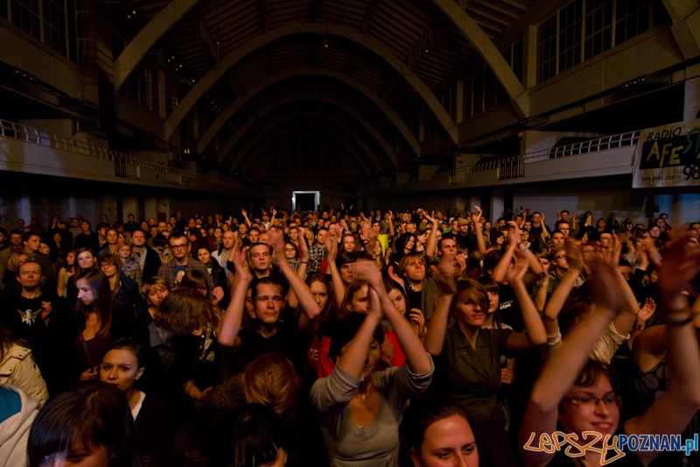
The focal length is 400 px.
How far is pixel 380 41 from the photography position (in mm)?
29844

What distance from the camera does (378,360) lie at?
2.32 m

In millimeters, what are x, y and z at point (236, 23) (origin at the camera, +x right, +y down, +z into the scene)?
(-7338, -13599, 26125)

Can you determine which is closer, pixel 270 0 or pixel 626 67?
pixel 626 67

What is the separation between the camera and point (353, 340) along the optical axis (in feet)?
6.09

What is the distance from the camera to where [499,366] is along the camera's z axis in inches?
107

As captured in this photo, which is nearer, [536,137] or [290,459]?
[290,459]

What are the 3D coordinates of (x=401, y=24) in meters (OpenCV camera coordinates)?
(3.43, -14.00, 27.02)

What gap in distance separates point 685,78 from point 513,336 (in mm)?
14562

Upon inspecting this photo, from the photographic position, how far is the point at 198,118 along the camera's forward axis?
109ft

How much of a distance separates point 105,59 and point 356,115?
97.6 feet

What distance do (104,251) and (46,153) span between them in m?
7.28

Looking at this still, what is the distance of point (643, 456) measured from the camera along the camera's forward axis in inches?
67.3

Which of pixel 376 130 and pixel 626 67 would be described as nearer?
pixel 626 67

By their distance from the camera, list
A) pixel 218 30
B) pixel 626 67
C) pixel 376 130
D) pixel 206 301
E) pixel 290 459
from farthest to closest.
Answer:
pixel 376 130
pixel 218 30
pixel 626 67
pixel 206 301
pixel 290 459

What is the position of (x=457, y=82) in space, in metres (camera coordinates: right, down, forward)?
(7.53, -10.57, 28.33)

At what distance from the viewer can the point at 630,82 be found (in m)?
13.9

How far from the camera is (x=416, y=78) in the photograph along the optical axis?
29.0m

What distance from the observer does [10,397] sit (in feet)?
6.26

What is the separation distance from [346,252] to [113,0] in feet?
62.7

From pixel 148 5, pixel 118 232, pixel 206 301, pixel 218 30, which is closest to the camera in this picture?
pixel 206 301

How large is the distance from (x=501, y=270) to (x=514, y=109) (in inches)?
809

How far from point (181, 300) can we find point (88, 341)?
0.86 metres
